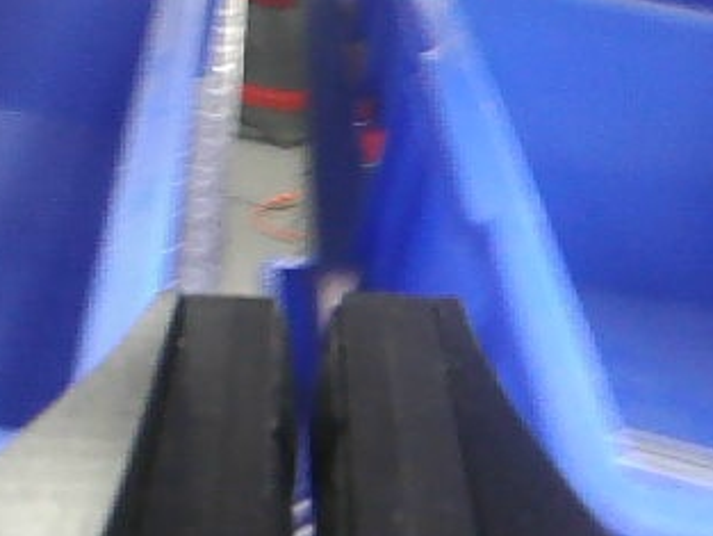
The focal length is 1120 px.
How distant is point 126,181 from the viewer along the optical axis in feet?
1.16

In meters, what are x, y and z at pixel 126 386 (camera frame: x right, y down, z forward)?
(-0.019, 0.010, 0.096)

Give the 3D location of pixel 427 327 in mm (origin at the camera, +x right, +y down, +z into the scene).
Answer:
(7, 6, 110)

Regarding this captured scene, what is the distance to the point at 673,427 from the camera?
57.7 centimetres

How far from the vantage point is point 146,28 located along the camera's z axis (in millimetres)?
650

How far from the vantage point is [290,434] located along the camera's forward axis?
104mm

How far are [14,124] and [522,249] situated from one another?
420mm

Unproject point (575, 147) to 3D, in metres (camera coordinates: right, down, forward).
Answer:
(0.117, -0.065, 0.606)

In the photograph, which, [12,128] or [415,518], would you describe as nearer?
[415,518]

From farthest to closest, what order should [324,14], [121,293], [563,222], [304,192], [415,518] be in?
[324,14]
[304,192]
[563,222]
[121,293]
[415,518]

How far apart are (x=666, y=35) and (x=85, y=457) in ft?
1.78

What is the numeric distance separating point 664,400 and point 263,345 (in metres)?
0.52

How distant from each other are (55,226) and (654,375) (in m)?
0.32

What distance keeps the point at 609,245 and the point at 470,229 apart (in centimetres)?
30.3

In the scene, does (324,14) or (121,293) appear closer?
(121,293)

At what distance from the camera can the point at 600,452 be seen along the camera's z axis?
0.27 meters

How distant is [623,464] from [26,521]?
21.7 centimetres

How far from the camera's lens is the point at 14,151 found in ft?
2.10

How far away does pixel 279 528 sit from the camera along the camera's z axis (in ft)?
0.29

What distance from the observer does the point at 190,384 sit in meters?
0.10

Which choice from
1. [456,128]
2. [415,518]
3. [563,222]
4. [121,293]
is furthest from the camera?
[563,222]

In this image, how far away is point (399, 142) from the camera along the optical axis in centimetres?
56.4

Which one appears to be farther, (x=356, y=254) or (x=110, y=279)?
(x=356, y=254)
